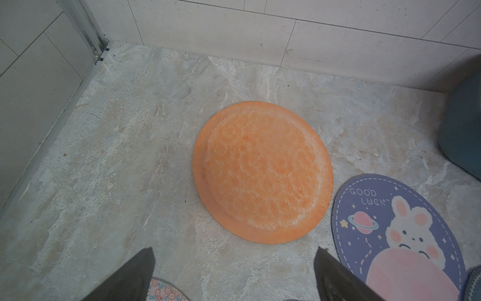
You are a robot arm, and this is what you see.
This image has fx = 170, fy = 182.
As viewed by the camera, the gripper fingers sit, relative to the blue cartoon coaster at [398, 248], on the left.
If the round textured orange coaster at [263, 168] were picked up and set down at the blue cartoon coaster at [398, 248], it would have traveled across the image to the right.
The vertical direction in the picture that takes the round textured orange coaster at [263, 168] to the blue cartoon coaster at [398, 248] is down.
